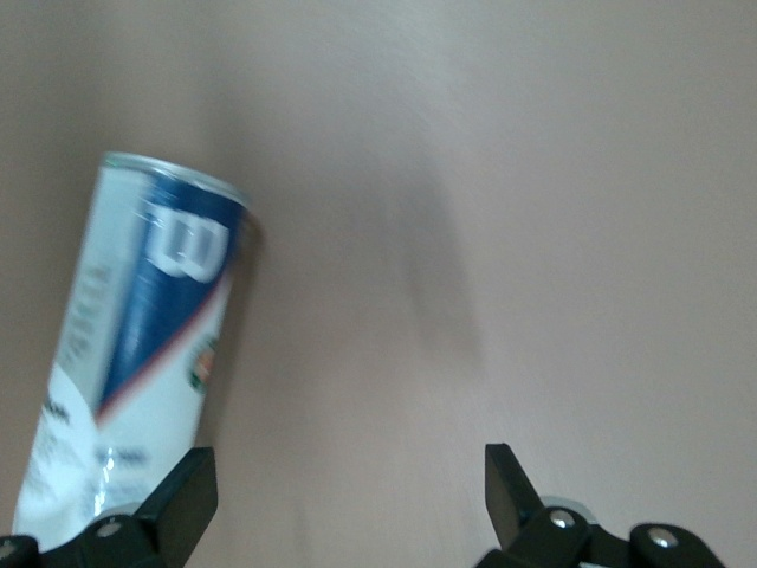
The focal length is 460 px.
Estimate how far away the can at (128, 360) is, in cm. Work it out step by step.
True size ≈ 6.9 cm
Edge pixels: (57, 343), (205, 379)
Size in pixels = √((205 - 57)² + (379 - 343)²) = 152 px
Depth = focal length · true size / size in pixels = 460 · 6.9 / 152 = 20.9 cm
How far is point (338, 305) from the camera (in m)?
0.263
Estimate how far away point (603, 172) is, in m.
0.251
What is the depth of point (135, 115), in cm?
27.9
